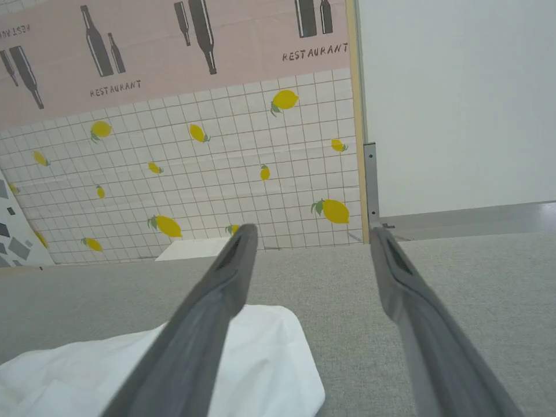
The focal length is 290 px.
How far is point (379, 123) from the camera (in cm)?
96.1
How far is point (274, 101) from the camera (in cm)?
80.4
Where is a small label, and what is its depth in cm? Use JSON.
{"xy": [302, 54], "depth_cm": 75.2}
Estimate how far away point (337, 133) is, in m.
0.819
